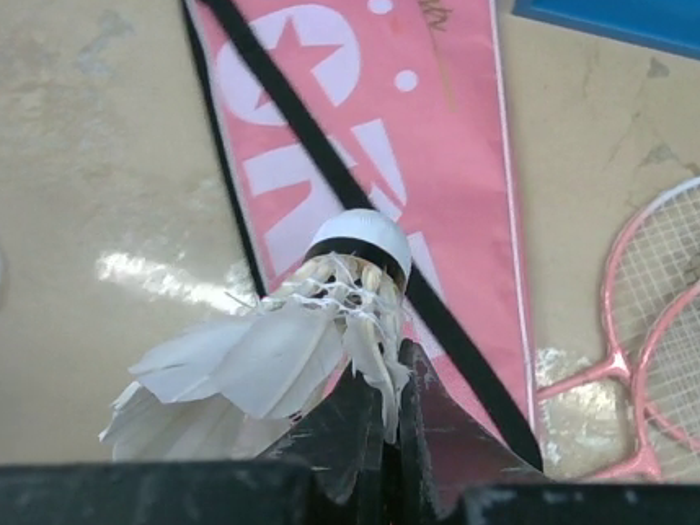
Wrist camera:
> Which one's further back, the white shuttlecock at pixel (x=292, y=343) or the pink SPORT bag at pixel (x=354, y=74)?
pink SPORT bag
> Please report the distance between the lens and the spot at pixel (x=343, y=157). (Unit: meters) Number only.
0.447
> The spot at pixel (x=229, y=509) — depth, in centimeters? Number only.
3.3
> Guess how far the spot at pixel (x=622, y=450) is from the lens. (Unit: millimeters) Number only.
403
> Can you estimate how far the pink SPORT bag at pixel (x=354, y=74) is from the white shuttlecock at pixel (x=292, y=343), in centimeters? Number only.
36.3
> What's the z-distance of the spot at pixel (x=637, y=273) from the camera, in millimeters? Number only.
430
